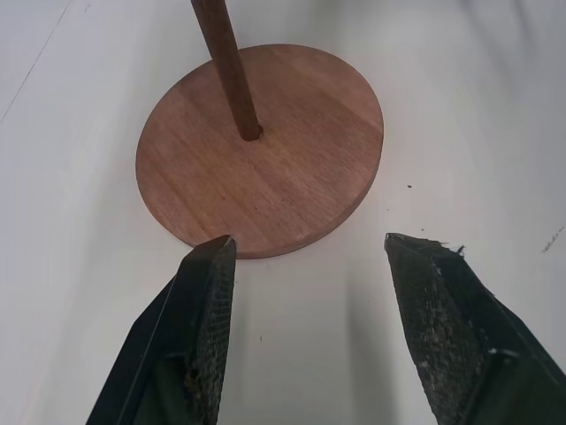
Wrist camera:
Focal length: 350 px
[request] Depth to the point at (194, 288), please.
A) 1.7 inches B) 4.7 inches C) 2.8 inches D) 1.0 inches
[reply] C
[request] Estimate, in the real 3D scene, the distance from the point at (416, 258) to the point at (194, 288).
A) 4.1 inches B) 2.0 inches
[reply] B
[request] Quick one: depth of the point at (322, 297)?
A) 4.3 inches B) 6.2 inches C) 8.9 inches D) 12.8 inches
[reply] B
